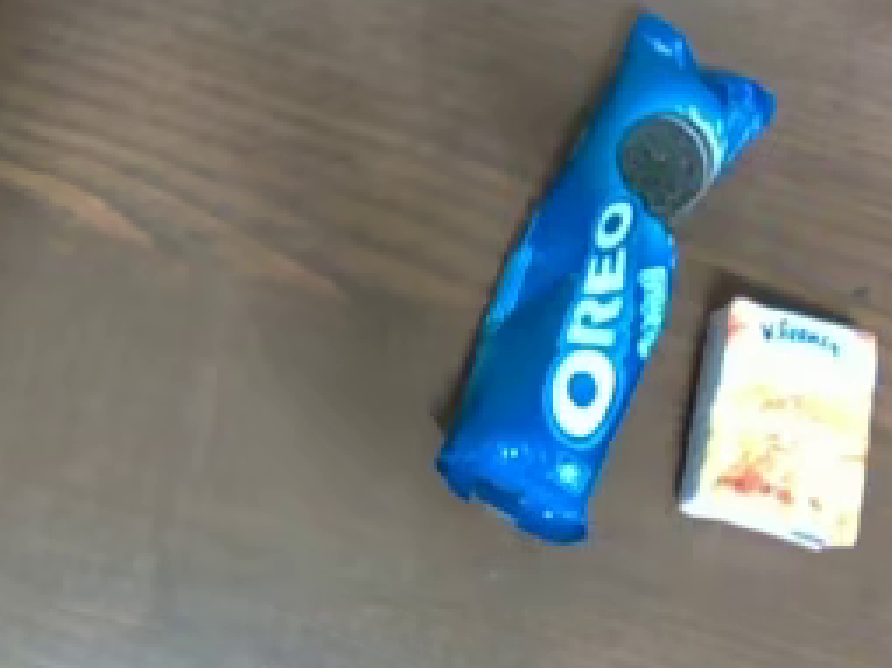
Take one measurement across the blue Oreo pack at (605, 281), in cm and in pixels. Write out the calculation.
Actual size: about 5.6 cm
Endpoints: (519, 243), (663, 307)
Size in pixels = sqrt((663 - 519)^2 + (307 - 243)^2) = 158 px
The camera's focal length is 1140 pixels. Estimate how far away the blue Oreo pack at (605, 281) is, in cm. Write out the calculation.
Distance from the camera = focal length * actual size / size in pixels = 1140 * 5.6 / 158 = 40.4 cm
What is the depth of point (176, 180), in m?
0.431
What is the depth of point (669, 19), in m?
0.450
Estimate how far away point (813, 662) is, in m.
0.384
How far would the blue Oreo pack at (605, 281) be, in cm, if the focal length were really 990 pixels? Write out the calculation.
Distance from the camera = focal length * actual size / size in pixels = 990 * 5.6 / 158 = 35.1 cm
